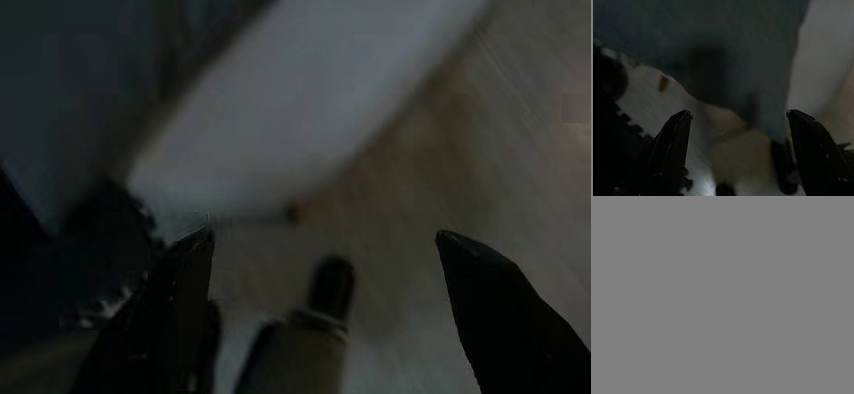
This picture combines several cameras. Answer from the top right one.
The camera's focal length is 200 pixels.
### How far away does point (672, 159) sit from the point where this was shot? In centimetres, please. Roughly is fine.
8 cm

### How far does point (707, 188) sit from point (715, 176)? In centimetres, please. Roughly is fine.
5 cm

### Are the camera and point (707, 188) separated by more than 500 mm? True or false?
true

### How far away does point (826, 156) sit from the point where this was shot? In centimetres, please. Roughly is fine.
7 cm

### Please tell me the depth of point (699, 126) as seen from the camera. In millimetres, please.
704 mm

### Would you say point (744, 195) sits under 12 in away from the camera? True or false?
false

